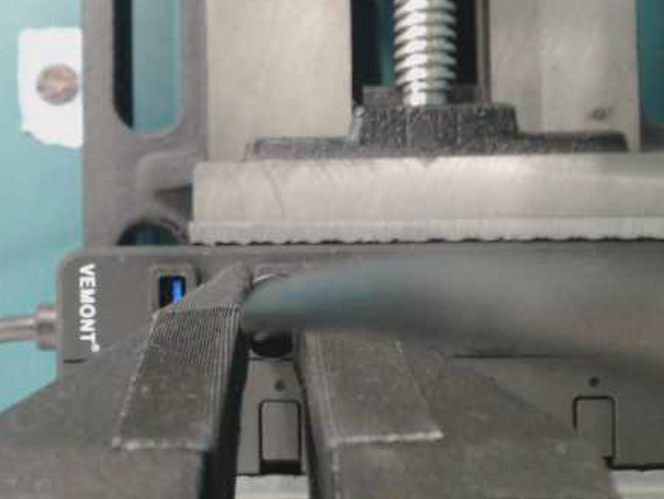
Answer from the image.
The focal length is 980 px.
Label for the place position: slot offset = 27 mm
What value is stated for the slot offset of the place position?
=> 27 mm
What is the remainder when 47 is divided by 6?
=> The remainder when 47 is divided by 6 is 5.
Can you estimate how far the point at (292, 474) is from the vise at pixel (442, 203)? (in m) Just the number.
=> 0.061
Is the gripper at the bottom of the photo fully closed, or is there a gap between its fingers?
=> Open, with a gap
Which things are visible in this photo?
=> Vise, USB hub, cable, gripper fingers, blurry dark object, coin-like disc on white patch
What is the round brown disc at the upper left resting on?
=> A white patch
